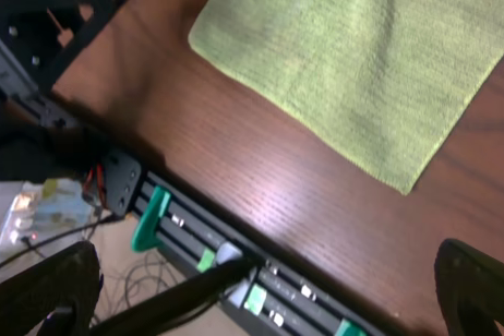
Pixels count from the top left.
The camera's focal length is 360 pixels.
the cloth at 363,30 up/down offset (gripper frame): Up: 3 centimetres.
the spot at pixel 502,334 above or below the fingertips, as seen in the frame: Below.
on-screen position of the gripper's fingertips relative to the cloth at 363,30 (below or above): Below.
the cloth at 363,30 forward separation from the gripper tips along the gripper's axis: 27 centimetres.
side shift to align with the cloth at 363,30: Right: 9 centimetres.
